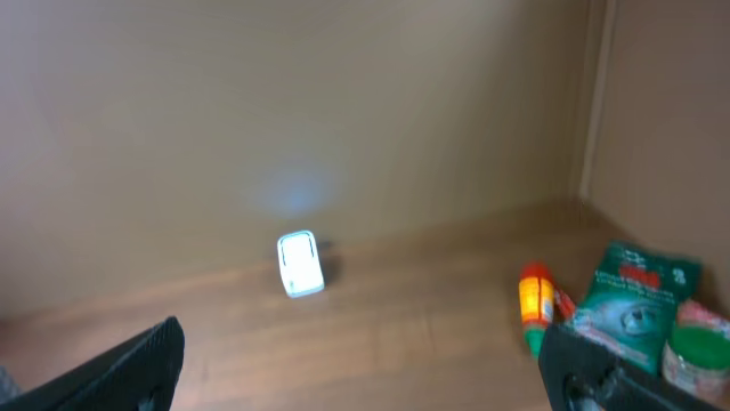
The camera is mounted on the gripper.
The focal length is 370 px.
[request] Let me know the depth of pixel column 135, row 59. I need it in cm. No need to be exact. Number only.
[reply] 71
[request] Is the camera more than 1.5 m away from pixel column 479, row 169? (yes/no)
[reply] No.
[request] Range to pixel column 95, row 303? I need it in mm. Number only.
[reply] 963
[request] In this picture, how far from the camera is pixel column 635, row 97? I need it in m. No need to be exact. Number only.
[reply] 0.73
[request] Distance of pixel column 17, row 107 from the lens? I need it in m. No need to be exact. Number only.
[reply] 0.73
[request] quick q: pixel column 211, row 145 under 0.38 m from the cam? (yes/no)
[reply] No.
